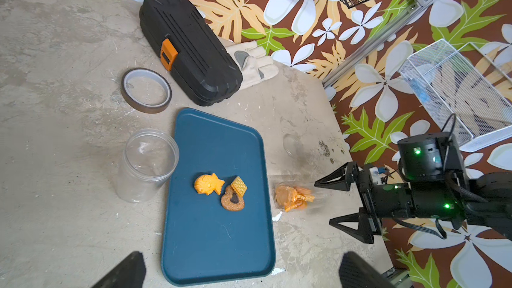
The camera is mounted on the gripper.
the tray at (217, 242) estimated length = 12.1 in
